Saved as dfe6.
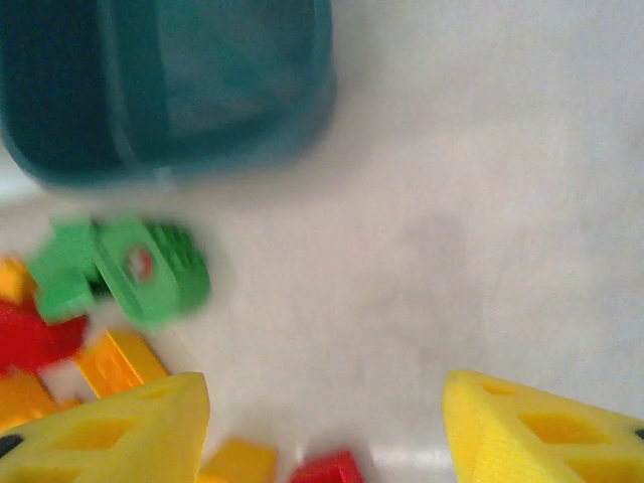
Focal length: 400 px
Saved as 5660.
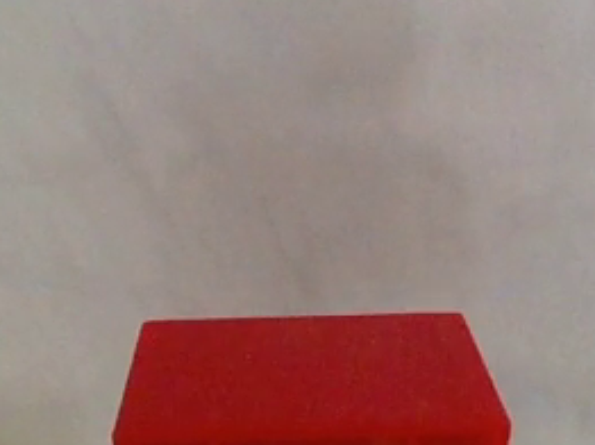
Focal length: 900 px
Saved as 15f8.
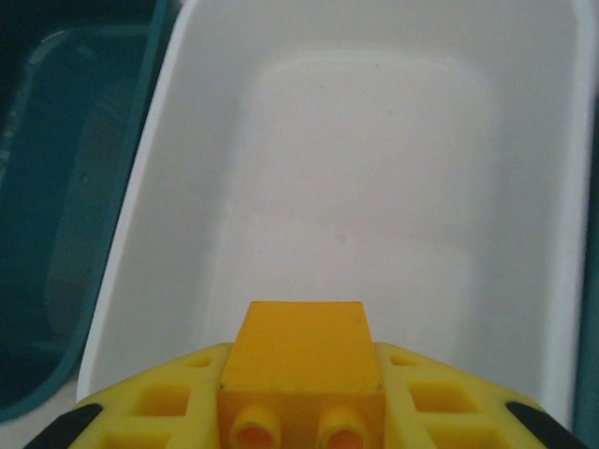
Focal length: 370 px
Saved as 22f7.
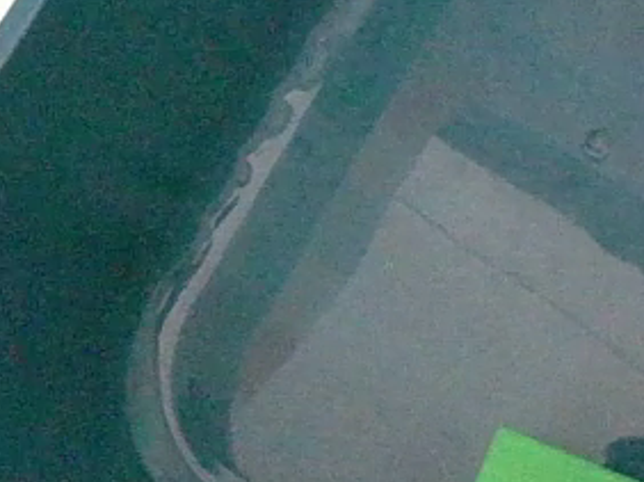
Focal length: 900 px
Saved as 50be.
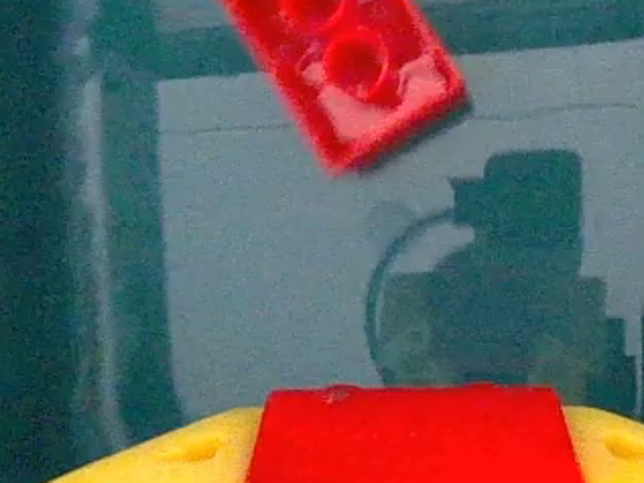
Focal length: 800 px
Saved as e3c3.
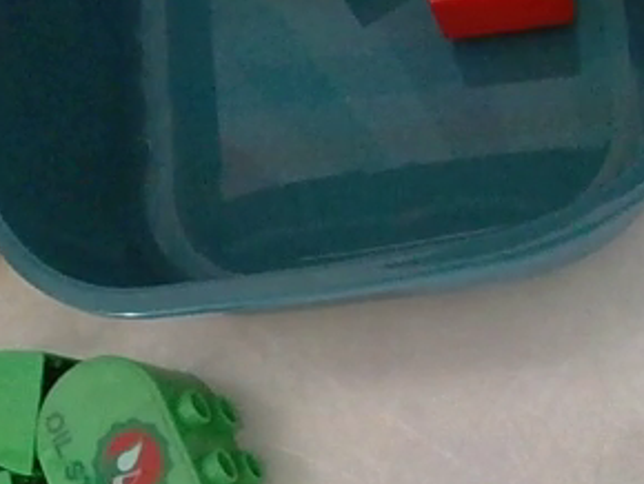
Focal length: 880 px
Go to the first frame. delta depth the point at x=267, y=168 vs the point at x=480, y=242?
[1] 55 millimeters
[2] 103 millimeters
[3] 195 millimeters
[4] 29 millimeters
[4]
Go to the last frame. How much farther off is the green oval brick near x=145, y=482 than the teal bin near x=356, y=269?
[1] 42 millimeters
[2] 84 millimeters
[1]
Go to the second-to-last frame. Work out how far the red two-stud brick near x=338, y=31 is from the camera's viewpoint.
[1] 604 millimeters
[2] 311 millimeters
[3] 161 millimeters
[3]
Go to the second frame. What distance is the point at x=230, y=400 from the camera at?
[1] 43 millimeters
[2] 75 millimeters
[2]
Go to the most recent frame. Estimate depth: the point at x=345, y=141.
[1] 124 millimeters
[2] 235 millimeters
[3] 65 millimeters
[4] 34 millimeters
[2]
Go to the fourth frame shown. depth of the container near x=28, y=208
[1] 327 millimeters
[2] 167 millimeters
[2]
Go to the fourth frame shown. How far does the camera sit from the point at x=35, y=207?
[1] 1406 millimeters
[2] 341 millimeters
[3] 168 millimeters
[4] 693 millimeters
[3]
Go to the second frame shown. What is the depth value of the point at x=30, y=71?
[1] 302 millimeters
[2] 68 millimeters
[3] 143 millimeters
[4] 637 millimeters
[3]
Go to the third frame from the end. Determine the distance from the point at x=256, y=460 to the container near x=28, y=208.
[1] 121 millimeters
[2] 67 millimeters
[2]
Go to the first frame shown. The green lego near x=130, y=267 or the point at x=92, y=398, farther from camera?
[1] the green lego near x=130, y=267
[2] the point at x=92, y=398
[2]
